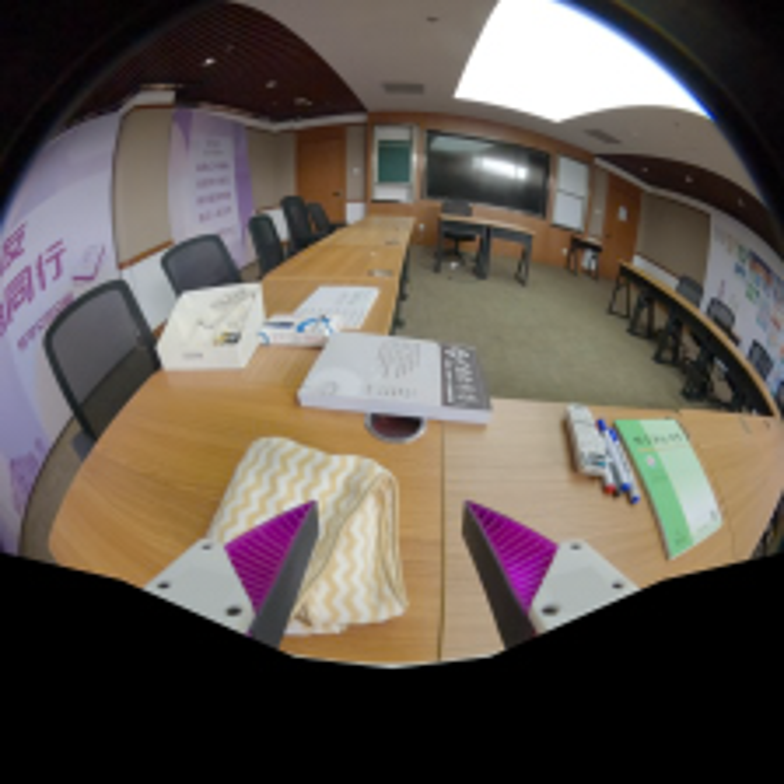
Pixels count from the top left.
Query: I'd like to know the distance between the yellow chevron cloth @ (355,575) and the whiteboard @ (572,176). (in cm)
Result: 637.8 cm
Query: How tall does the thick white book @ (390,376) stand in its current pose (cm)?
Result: 2.6 cm
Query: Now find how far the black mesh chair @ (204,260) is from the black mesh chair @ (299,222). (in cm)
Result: 125.8 cm
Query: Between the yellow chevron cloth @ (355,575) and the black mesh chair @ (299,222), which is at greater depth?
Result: the black mesh chair
